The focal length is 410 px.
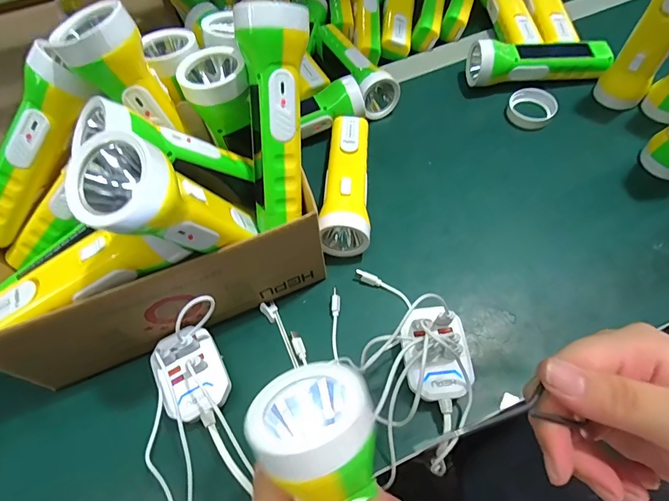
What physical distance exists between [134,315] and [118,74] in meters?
0.175

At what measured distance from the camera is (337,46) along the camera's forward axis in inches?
20.76

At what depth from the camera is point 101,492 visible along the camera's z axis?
1.051 feet

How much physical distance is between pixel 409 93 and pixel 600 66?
0.758 feet

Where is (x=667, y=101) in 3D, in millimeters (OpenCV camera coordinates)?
(378, -169, 461)

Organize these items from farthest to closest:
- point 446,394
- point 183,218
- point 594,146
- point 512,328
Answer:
point 594,146 → point 512,328 → point 446,394 → point 183,218

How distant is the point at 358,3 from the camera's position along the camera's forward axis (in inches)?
23.45

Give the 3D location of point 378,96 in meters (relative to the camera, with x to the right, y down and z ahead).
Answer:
(0.054, -0.189, 0.497)

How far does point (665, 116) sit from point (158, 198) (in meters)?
0.542

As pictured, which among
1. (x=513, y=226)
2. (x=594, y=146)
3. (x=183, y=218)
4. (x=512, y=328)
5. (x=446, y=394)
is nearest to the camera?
(x=183, y=218)

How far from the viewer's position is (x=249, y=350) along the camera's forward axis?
1.217ft

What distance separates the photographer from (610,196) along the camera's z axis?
0.427 meters

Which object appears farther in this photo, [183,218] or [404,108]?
[404,108]

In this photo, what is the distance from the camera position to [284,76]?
0.937ft

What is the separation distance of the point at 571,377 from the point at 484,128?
1.257 ft

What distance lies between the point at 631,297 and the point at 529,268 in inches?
3.58

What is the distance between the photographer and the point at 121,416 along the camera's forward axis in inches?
13.22

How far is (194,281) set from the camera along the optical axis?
1.013 ft

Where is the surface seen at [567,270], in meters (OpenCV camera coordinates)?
(0.224, 0.019, 0.390)

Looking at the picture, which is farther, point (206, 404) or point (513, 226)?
point (513, 226)

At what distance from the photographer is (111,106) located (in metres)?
0.254

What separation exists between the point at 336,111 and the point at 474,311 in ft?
0.879

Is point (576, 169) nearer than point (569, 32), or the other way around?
point (576, 169)
